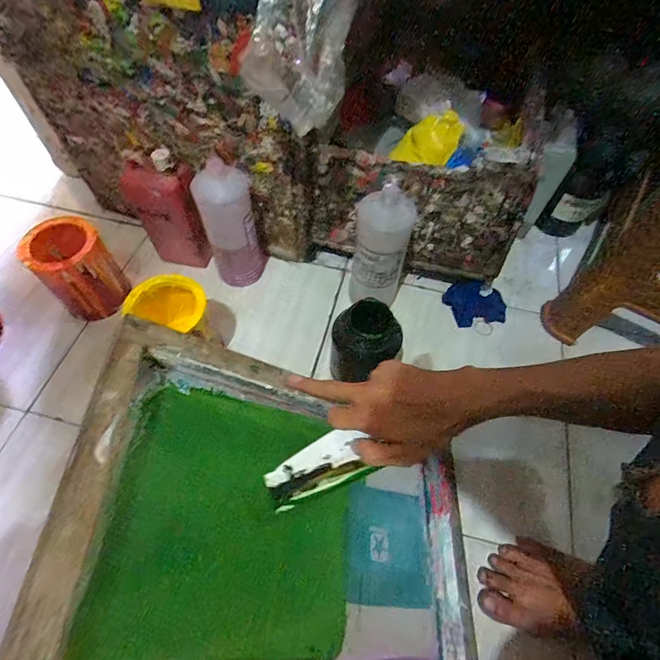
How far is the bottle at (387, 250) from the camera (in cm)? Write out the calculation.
Edges: (390, 179), (378, 301)
True size ≈ 19.2 cm
Size in the image = √((390 − 378)² + (301 − 179)²) = 123 px
Focal length ≈ 410 px
Distance = focal length × true size / size in the image = 410 × 19.2 / 123 = 64.0 cm
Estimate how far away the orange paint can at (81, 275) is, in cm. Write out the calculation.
Edges: (36, 225), (118, 310)
True size ≈ 19.3 cm
Size in the image = √((118 − 36)² + (310 − 225)²) = 118 px
Distance = focal length × true size / size in the image = 410 × 19.3 / 118 = 67.1 cm
